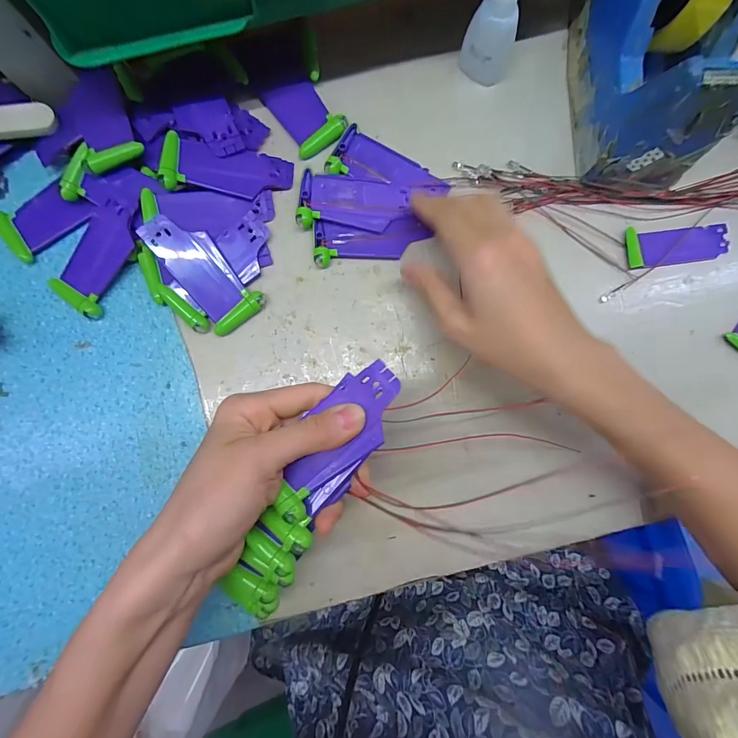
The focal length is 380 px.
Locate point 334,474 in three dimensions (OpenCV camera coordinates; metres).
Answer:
(-0.018, 0.055, 0.199)

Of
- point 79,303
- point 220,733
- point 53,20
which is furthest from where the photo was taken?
point 220,733

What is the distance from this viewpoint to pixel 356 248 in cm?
28.6

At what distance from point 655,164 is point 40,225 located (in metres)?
0.447

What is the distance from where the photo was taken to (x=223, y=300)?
0.910 feet

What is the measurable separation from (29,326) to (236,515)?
242 millimetres

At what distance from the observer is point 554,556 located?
367 mm

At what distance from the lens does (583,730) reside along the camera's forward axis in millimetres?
236

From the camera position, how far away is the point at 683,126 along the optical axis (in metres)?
0.234

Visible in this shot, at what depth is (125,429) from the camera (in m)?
0.278

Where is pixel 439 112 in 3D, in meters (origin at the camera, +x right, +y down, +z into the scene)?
(0.055, -0.200, 0.298)

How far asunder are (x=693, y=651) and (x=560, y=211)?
0.291m

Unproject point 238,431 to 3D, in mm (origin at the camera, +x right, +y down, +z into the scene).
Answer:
(-65, 31, 190)

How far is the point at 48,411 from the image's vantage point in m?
0.278

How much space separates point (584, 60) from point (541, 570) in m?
0.441

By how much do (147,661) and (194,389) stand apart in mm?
161

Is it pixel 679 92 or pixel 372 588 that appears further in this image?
pixel 372 588

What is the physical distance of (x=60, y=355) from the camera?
0.918 ft

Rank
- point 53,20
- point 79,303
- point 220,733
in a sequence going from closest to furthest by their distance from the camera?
point 53,20 < point 79,303 < point 220,733

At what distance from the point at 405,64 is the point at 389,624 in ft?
1.534

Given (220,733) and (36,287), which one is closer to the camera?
(36,287)

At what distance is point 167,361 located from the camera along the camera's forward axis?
282 mm

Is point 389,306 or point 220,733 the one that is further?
point 220,733
